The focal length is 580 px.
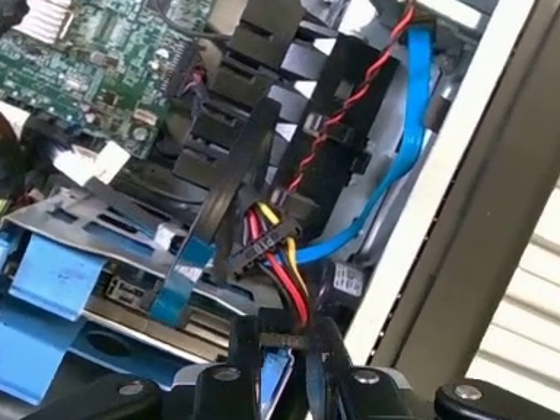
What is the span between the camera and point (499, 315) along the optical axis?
39.5cm

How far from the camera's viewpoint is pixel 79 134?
0.315 metres

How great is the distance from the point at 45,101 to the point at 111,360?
165 mm

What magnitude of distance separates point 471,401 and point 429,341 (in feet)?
0.309

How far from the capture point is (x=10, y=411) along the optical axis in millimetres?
208

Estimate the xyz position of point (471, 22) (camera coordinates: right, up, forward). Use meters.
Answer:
(0.065, 0.063, 0.194)

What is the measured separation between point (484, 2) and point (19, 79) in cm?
24.8

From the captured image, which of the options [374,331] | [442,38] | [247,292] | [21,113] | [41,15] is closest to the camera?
[374,331]

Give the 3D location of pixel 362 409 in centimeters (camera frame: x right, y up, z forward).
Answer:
(1.4, -3.4, 10.1)

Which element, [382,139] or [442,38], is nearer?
[442,38]

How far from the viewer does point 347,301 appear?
0.726 feet

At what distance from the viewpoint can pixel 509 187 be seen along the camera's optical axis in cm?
19.4

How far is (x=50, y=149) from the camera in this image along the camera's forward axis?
0.274 m

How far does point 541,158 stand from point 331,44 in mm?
102

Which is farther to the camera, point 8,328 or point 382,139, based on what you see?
point 382,139

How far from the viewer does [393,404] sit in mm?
103

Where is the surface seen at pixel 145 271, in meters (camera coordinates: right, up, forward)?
(-0.051, -0.023, 0.214)

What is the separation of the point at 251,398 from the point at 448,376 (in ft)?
0.392

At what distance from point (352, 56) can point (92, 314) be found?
5.97 inches

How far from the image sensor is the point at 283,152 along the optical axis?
0.253m

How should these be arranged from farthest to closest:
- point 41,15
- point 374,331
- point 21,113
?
point 41,15 → point 21,113 → point 374,331

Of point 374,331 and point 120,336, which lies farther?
point 120,336

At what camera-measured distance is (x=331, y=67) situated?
25.1cm
